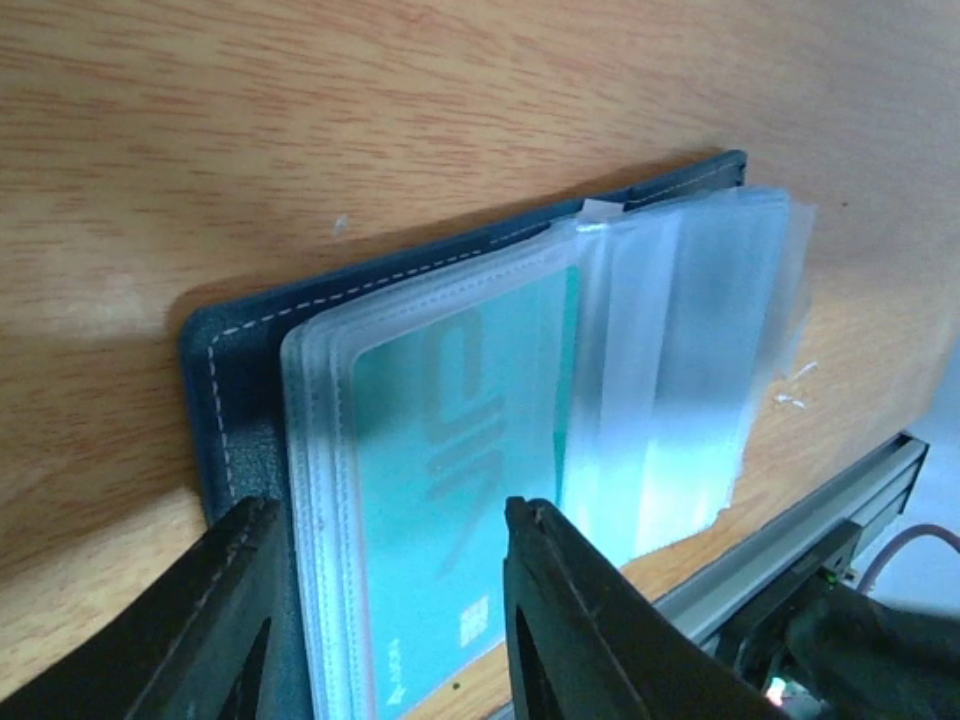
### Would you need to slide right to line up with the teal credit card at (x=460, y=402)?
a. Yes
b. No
a

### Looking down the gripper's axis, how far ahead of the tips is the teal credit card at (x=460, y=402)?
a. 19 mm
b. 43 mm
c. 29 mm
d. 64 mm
c

